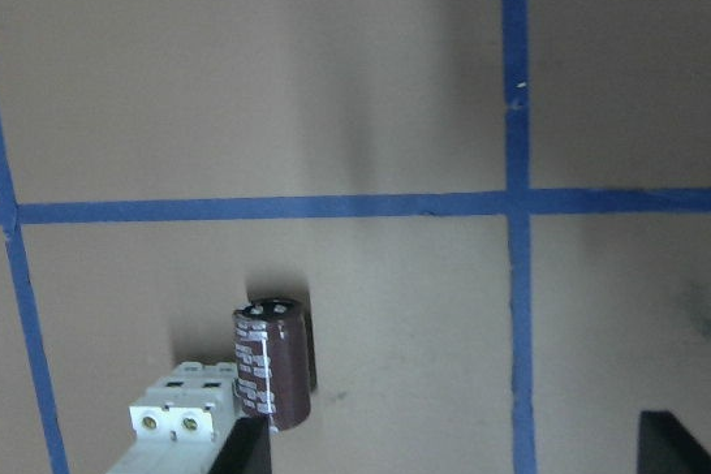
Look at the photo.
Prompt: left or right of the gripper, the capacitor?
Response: Confirmed: left.

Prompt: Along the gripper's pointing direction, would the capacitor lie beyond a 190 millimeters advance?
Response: No.

